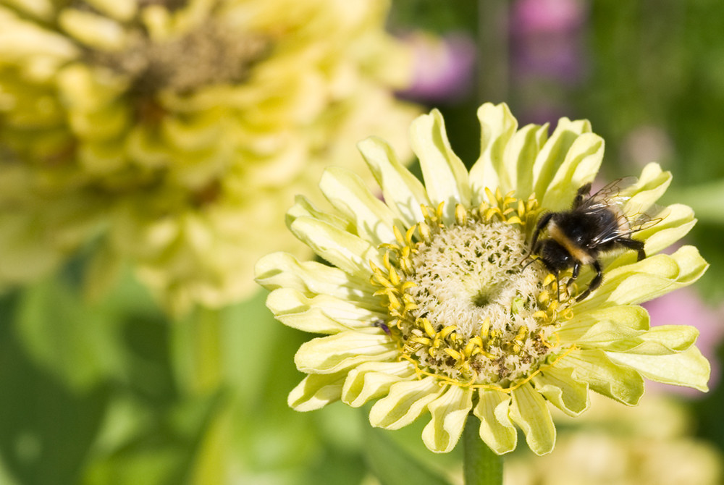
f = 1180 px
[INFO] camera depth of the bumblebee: 15.6 cm
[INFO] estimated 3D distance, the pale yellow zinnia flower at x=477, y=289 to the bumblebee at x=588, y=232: 1.7 cm
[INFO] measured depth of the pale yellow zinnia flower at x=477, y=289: 15.2 cm
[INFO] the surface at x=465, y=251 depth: 15.4 cm
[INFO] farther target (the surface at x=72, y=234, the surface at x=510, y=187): the surface at x=72, y=234
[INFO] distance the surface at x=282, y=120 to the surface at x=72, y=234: 3.9 cm
